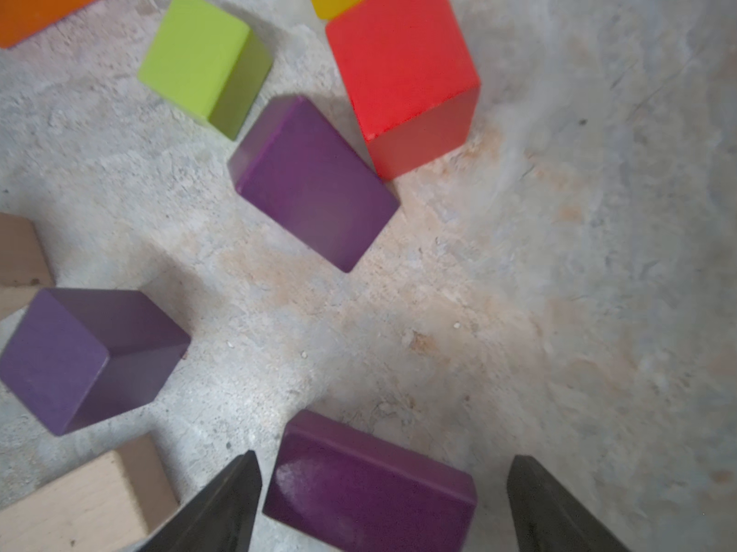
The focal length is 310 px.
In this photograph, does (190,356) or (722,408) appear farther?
(190,356)

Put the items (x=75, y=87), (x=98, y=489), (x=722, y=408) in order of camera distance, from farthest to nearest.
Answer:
(x=75, y=87) → (x=98, y=489) → (x=722, y=408)

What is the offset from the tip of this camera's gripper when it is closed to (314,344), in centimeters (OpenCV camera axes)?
(-2.4, -3.2, 1.6)

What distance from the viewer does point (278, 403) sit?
11.1 centimetres

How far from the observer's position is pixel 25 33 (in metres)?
0.134

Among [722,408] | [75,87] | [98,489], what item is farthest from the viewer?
[75,87]

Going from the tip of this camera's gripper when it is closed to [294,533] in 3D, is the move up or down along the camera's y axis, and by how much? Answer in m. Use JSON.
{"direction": "down", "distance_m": 0.029}

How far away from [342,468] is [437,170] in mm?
91

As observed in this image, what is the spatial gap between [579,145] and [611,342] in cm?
5.8

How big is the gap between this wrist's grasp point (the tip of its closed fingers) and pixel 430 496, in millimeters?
15

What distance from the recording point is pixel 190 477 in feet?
0.382

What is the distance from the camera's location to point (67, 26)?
132 mm

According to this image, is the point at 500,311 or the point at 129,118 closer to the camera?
the point at 500,311

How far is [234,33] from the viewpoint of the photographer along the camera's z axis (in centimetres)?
10.1

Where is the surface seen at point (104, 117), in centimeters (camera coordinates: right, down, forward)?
(-10.2, -5.7, 12.8)

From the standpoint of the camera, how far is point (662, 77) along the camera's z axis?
90mm

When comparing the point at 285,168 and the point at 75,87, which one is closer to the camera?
the point at 285,168

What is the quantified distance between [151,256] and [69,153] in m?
0.053

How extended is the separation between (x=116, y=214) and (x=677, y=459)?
0.207 m

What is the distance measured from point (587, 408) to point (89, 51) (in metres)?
0.217

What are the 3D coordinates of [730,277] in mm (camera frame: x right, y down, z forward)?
(106, 0, 84)

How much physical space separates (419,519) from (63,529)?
12.2 cm

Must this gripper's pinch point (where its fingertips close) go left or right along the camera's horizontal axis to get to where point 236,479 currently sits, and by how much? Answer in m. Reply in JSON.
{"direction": "left", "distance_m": 0.040}

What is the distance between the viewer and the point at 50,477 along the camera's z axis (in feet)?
0.422

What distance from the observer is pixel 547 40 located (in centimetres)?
9.7

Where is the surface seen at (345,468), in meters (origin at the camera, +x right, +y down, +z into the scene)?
(-0.006, 0.052, 0.089)

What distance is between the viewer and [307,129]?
0.083m
